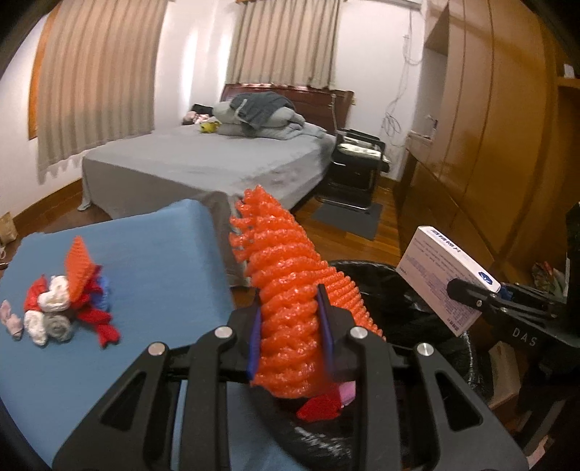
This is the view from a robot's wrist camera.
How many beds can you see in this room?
There is one bed.
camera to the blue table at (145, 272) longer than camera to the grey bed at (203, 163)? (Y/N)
N
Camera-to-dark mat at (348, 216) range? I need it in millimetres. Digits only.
1743
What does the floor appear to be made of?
The floor looks like it is made of wood.
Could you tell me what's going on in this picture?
Black robot grippers are at work in a bedroom, with one near a checked orange cloth and another holding a pale box above a black tub. A small pile of colorful things sits on a blue surface to the left. Behind them are a bed, pale curtains and tall brown cabinets.
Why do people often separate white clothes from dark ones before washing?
To keep dye from staining the whites.
